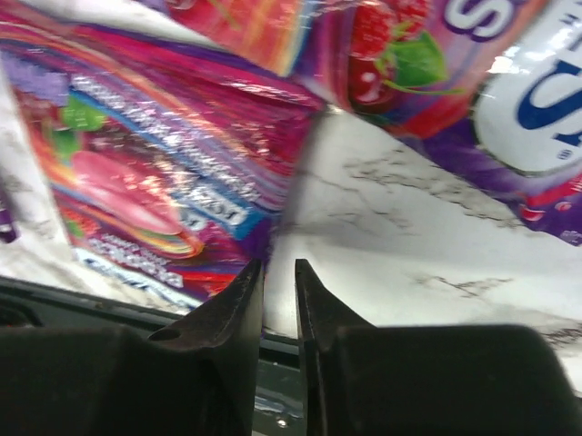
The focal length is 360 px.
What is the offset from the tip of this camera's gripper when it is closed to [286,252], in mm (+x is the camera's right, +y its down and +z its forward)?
(3, -4, 24)

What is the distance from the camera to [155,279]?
0.18 metres

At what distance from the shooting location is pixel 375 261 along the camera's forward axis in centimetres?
15.3

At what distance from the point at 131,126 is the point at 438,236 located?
11.9cm

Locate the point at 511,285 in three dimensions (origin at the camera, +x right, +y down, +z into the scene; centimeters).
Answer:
(8.2, 2.5, 13.3)

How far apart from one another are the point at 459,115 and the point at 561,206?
0.129ft

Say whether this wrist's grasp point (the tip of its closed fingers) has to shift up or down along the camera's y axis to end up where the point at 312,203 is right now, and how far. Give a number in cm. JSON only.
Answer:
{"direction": "up", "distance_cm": 2.6}

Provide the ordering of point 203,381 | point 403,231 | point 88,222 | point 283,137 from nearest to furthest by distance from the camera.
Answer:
point 203,381
point 283,137
point 403,231
point 88,222

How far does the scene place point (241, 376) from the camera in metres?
0.10

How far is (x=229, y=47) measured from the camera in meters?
0.10

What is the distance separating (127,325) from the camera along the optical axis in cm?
32.5

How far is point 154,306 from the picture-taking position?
270mm

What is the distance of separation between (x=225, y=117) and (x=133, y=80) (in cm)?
3.5

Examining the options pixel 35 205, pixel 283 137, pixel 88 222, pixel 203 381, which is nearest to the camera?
pixel 203 381

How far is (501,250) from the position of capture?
0.13 metres

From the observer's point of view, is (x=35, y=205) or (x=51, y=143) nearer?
(x=51, y=143)

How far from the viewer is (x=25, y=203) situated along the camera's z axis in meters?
0.25

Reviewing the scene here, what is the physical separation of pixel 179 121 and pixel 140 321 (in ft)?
0.78

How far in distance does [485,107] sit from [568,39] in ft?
0.06

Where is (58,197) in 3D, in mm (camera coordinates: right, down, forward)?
(-112, -11, 168)

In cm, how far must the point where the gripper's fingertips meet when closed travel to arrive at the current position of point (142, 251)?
7.0

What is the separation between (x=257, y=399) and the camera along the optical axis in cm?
29.4

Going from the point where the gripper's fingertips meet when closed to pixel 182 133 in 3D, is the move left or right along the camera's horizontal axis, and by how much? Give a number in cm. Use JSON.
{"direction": "left", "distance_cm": 3.2}

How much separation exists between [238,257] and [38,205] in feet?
0.61

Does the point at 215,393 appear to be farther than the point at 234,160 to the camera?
No

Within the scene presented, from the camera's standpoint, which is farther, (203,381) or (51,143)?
(51,143)

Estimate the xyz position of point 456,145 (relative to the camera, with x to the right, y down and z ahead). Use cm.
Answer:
(4.2, -1.9, 9.1)
